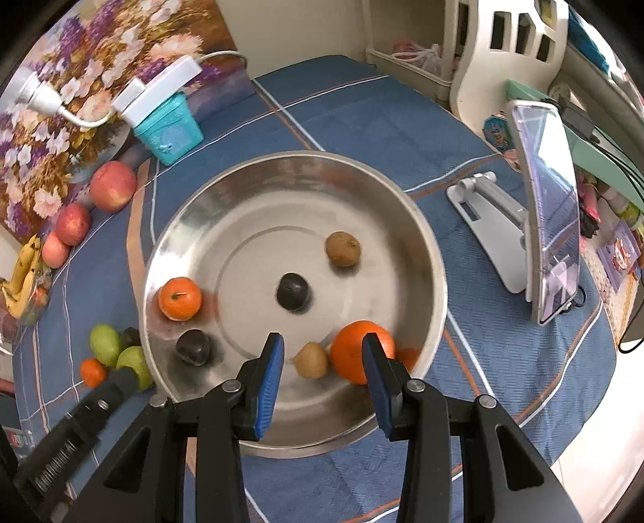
(1) Check whether the distance from the camera to the spot at pixel (387, 244) exceeds 10 centimetres. Write 1 for yes and 0 for no.
Solution: 1
(2) Which object has the greater depth, the spot at pixel (208, 300) or the spot at pixel (226, 80)?
Solution: spot at pixel (226, 80)
(3) What's the range from the camera to the spot at pixel (451, 258), in centimetres? Round it.
Solution: 18
(4) What depth does the camera see the spot at pixel (523, 347) at, in centimetres? Round it.
Solution: 14
(5) Can you tell how far the spot at pixel (191, 329) is from the camera, in centimetres? Round it.
Solution: 19
